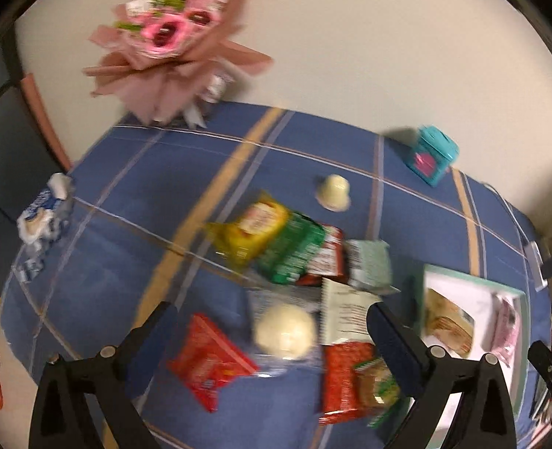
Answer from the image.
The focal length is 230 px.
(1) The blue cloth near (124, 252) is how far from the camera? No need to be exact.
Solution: 26 centimeters
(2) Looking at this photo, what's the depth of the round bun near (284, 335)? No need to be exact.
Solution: 18 centimeters
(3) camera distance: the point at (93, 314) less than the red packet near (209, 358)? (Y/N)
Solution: N
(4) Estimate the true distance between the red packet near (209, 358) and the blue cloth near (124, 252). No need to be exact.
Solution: 20 centimeters
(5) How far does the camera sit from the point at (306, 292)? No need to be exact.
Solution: 21 centimeters
